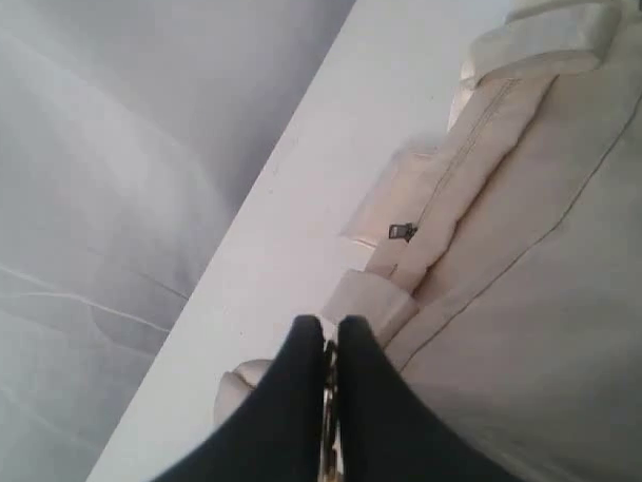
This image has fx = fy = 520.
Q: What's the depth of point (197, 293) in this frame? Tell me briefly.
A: The camera's distance to point (197, 293) comes out to 674 mm.
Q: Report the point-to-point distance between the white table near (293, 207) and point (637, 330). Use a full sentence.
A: The straight-line distance between the white table near (293, 207) and point (637, 330) is 443 mm.
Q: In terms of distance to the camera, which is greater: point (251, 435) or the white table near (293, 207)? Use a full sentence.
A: Between point (251, 435) and the white table near (293, 207), the more distant from the lens is the white table near (293, 207).
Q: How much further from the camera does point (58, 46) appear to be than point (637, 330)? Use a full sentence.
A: The depth of point (58, 46) exceeds that of point (637, 330) by 301 mm.
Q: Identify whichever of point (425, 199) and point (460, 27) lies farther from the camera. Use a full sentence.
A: Ranking point (425, 199) and point (460, 27) by depth, the farther comes out as point (460, 27).
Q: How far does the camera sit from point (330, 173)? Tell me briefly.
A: The distance between the lens and point (330, 173) is 617 mm.
